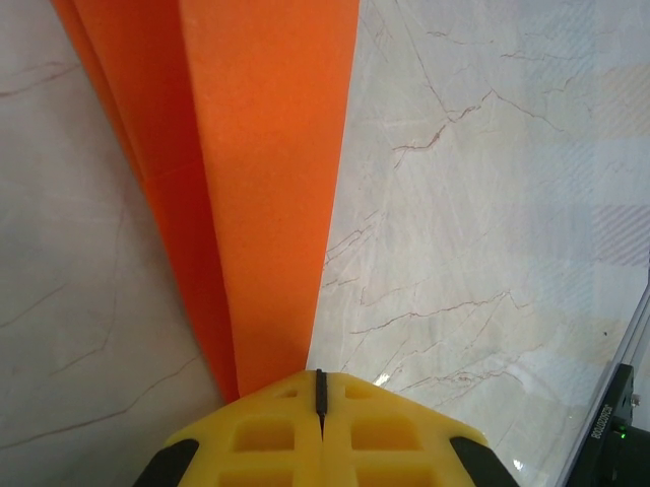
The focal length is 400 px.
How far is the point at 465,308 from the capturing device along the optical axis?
0.151 m

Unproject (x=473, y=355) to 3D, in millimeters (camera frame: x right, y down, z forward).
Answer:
(62, 44, 159)

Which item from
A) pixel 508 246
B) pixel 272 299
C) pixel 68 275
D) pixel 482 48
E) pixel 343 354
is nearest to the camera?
pixel 68 275

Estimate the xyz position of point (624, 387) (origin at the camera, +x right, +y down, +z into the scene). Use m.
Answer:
(0.278, 0.130, 0.360)

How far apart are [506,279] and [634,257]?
1.045 ft

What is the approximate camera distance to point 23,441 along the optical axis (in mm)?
57

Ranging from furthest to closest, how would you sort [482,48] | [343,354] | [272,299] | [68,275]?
[482,48] > [343,354] > [272,299] > [68,275]

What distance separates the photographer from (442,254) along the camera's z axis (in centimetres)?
13.6

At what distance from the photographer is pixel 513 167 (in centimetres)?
17.2

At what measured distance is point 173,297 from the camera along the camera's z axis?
72mm

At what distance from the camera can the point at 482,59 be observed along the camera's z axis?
0.146 m

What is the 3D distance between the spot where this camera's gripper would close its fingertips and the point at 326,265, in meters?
0.031

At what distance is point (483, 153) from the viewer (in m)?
0.151

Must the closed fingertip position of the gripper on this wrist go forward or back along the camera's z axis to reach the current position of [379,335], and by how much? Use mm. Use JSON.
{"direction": "forward", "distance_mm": 22}

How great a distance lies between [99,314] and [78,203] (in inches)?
0.70

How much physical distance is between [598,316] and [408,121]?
0.931 feet

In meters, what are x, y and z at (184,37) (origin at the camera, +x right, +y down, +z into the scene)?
(-0.021, -0.033, 0.062)

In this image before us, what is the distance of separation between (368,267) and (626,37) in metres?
0.333

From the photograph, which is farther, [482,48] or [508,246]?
[508,246]

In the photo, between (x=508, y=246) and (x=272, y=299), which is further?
(x=508, y=246)

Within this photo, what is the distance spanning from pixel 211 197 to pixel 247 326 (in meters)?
0.026

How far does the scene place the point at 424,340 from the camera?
5.17 inches

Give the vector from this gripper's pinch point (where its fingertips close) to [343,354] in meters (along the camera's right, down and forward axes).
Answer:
(0.006, -0.006, 0.012)

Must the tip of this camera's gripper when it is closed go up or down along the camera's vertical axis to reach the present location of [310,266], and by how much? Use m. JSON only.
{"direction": "up", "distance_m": 0.030}

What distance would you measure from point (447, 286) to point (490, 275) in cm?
3.5

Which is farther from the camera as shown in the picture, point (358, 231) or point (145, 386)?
point (358, 231)

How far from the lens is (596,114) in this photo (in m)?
0.260
